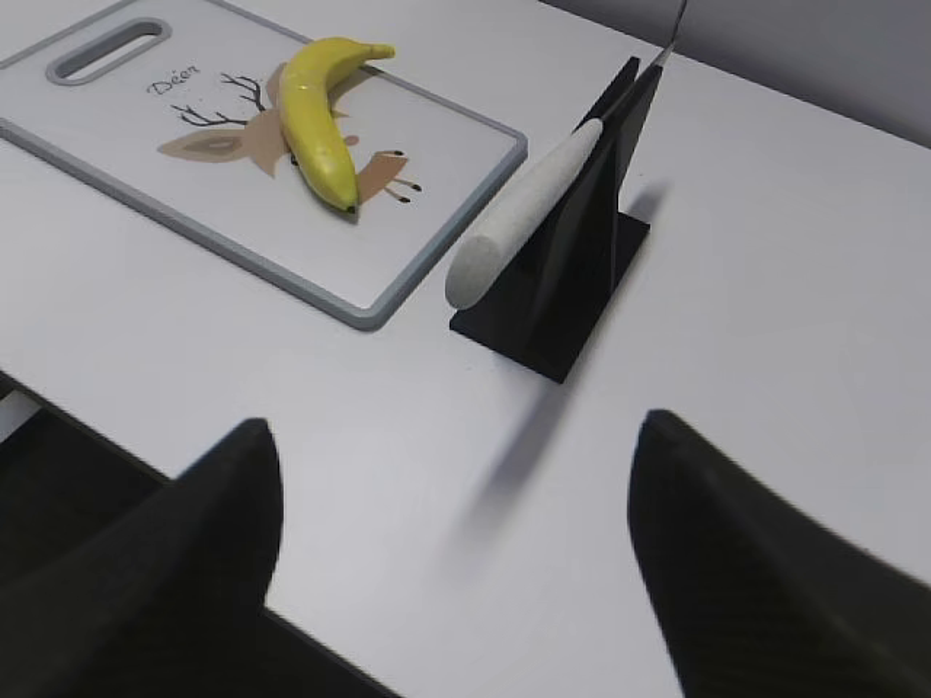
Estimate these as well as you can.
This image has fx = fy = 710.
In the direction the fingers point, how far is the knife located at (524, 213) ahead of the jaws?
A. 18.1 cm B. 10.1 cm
A

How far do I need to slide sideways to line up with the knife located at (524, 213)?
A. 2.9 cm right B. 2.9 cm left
A

